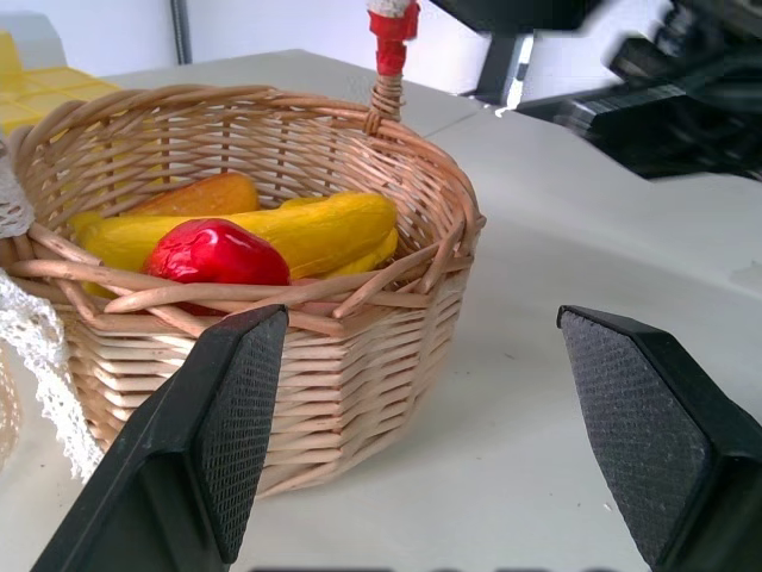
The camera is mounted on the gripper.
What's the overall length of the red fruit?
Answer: From one end to the other, the red fruit is roughly 3.6 cm.
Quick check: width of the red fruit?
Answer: Width-wise, the red fruit comes in at 1.8 cm.
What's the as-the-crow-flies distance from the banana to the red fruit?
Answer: A straight line from the banana to the red fruit would be 8.3 cm long.
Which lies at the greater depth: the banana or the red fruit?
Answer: Between the banana and the red fruit, the object deeper in the scene is the banana.
